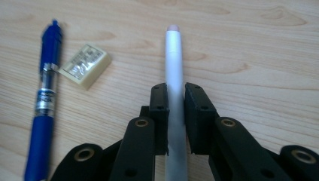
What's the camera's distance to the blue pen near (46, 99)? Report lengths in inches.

4.5 inches

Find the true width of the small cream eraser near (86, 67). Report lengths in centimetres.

3.2 centimetres

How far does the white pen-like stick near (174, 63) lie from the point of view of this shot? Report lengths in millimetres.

105 millimetres

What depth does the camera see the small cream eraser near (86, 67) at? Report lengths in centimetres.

12.1 centimetres

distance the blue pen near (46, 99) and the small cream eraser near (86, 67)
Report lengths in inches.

1.4 inches

